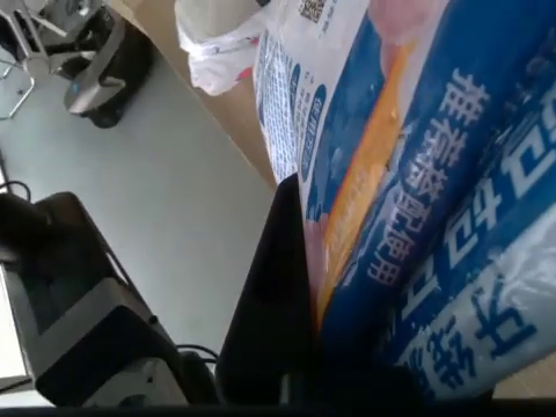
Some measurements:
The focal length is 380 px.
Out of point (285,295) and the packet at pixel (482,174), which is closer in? The packet at pixel (482,174).
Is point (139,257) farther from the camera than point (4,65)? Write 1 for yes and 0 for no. 0
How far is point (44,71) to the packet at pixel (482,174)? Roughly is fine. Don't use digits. Two hundred fourteen centimetres.
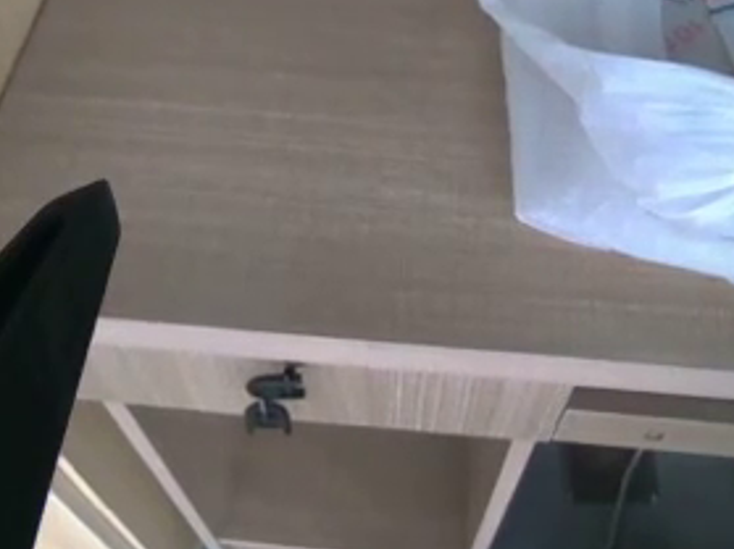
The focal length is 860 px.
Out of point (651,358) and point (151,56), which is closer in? Point (651,358).
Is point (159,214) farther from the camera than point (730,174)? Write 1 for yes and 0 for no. 1
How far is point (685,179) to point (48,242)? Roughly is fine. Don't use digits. Twenty-nine centimetres.
